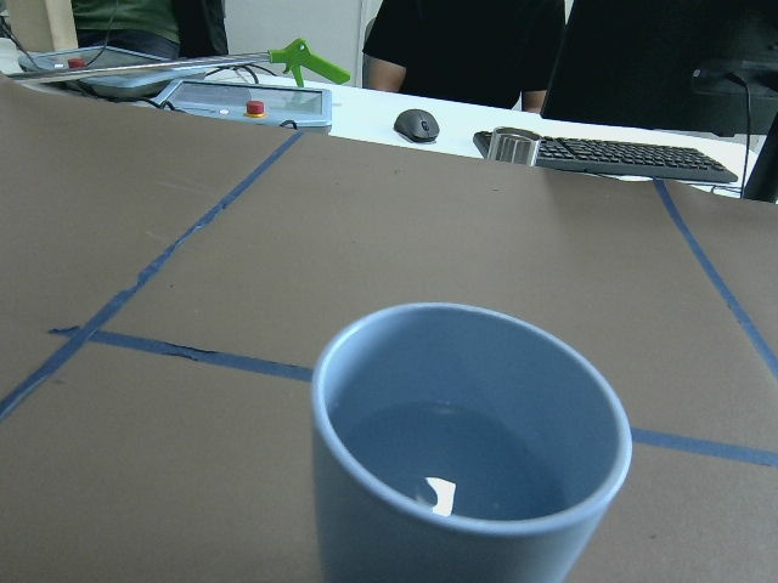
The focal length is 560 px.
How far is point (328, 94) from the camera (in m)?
1.060
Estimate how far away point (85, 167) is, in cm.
50.1
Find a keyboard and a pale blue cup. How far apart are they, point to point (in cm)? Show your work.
Keyboard: pixel (596, 157), depth: about 95.3 cm
Pale blue cup: pixel (474, 443), depth: about 19.1 cm
Offset across the image: about 42.3 cm
Depth offset = 95.3 - 19.1 = 76.2 cm
Total distance = sqrt(offset across the image^2 + depth offset^2) = sqrt(42.3^2 + 76.2^2) = 87.2 cm
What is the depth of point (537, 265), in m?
0.429
